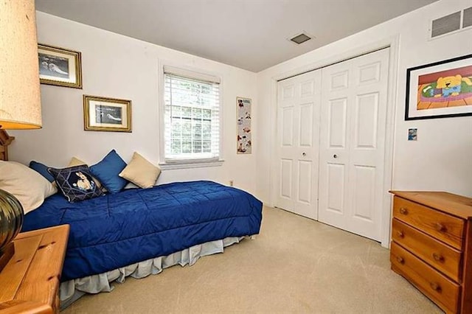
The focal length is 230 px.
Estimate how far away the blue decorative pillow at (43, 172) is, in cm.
222.5
